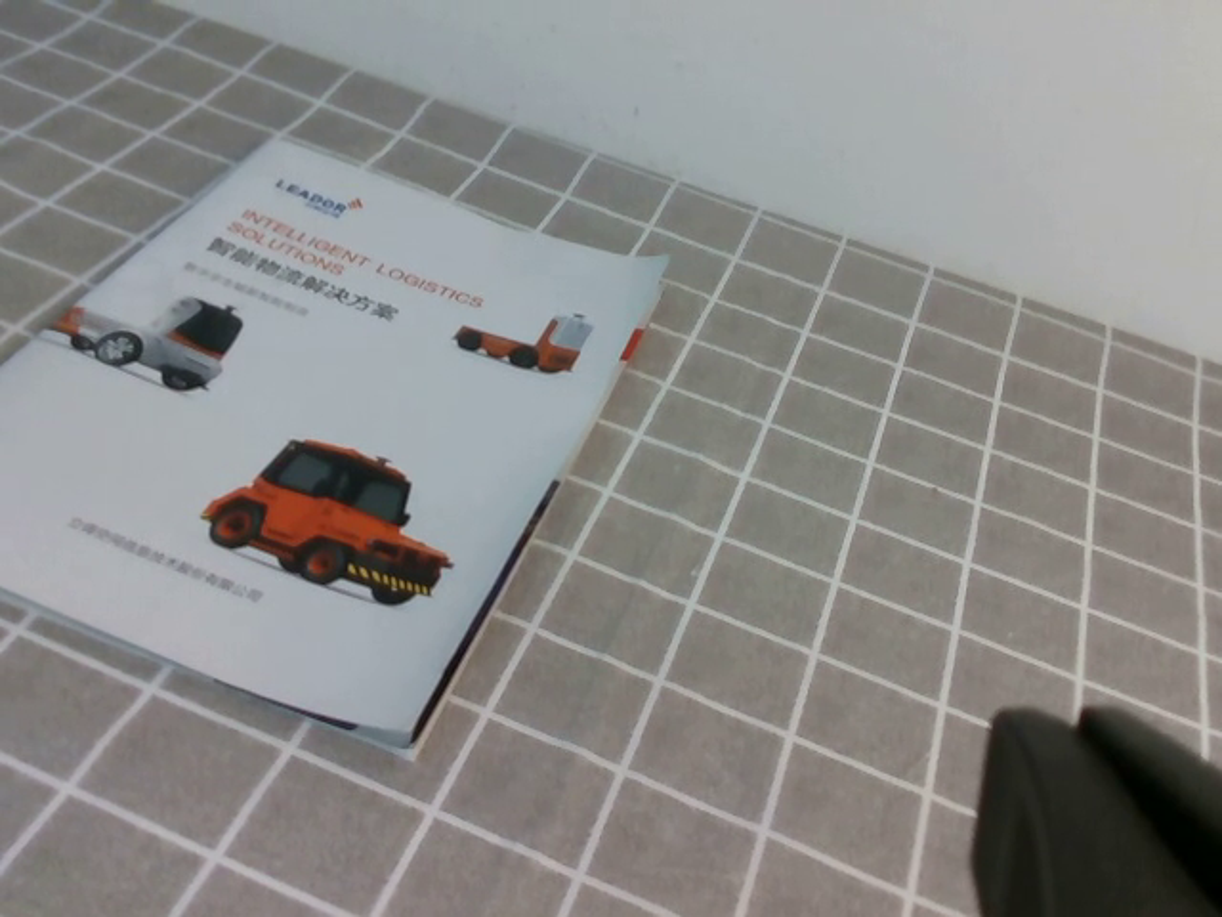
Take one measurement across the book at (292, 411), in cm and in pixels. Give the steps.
Real size ≈ 20.3 cm
Opposite edges: (56, 320), (544, 509)
Apparent size = √((544 - 56)² + (509 - 320)²) = 523 px
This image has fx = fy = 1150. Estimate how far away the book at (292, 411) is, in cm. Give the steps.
Distance from the camera = focal length × real size / apparent size = 1150 × 20.3 / 523 = 44.6 cm
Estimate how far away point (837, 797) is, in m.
0.387
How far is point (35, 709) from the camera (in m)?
0.346
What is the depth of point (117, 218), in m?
0.509
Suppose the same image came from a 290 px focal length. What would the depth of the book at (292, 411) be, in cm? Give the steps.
Distance from the camera = focal length × real size / apparent size = 290 × 20.3 / 523 = 11.3 cm
